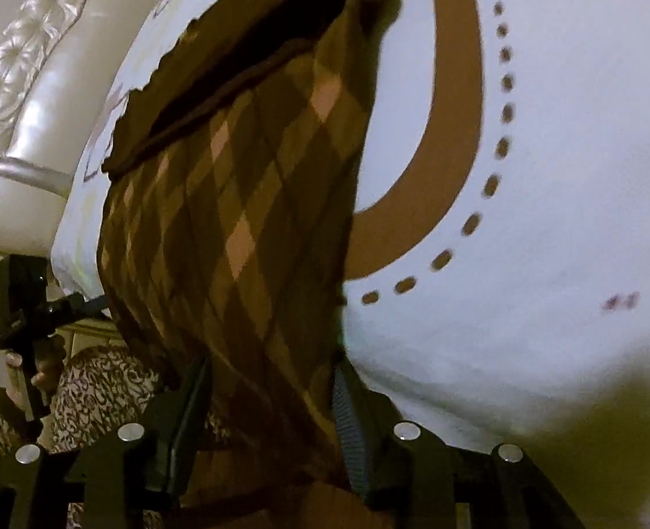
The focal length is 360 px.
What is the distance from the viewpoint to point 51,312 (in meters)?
0.283

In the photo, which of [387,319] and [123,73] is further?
[123,73]

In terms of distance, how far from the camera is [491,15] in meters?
0.091

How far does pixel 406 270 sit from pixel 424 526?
0.249 feet

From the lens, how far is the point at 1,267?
0.942 ft

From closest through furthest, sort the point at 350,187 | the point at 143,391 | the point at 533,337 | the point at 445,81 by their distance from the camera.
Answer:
1. the point at 533,337
2. the point at 445,81
3. the point at 350,187
4. the point at 143,391

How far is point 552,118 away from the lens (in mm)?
77

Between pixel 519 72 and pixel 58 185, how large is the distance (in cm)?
110.1

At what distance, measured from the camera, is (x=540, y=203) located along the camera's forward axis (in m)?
0.081

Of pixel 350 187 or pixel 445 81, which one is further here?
pixel 350 187

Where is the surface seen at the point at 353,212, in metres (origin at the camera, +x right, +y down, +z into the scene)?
(0.011, -0.019, 0.127)

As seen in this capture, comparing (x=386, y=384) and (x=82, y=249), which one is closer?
(x=386, y=384)

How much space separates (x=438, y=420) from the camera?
0.104m

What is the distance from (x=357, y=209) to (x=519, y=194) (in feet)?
0.193

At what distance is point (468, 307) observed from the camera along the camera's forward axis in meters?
0.096

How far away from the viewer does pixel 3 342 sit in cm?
27.7

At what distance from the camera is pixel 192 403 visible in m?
0.088

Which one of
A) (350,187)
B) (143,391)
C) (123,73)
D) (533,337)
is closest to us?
(533,337)

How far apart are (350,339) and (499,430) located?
6.1cm

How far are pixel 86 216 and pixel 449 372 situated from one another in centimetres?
69.0

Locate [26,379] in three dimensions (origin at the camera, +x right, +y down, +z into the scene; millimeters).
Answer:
(-353, 139, 296)

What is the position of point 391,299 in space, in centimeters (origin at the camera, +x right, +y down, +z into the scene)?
(2.1, 1.1, 11.1)

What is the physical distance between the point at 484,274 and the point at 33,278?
1.509ft
